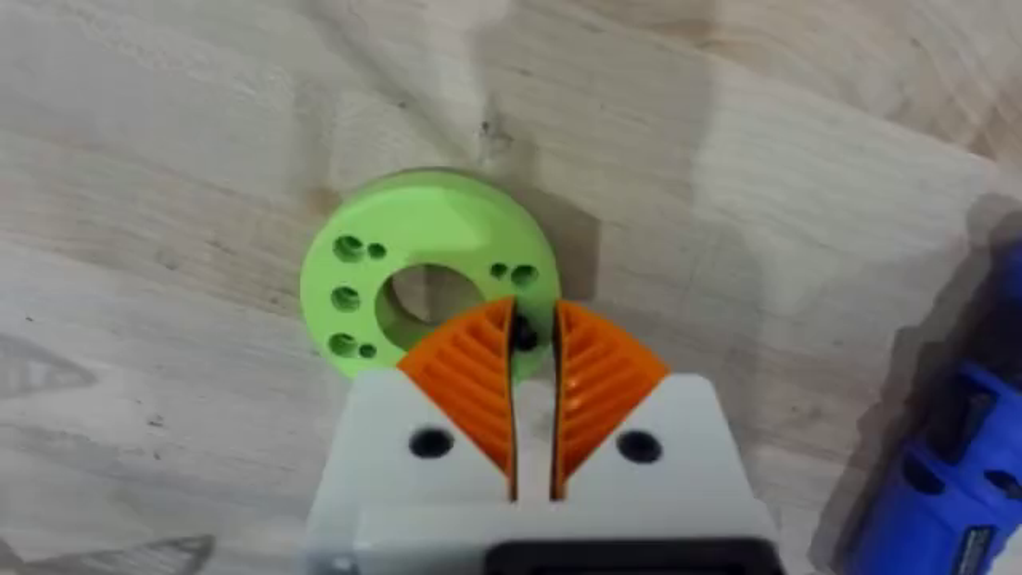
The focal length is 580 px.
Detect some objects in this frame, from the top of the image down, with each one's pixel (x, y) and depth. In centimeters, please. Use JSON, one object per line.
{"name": "green plastic ring", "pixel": [467, 226], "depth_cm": 18.6}
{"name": "blue plastic tool", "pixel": [950, 500], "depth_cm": 22.4}

